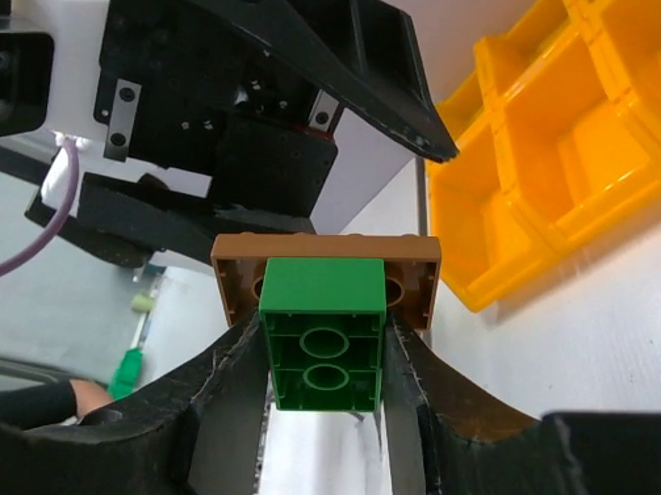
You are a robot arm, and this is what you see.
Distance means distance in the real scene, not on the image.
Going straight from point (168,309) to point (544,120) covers two hundred forty-three centimetres.
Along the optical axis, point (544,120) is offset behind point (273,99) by thirty-two centimetres.
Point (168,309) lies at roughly two hundred sixty-eight centimetres from the camera.
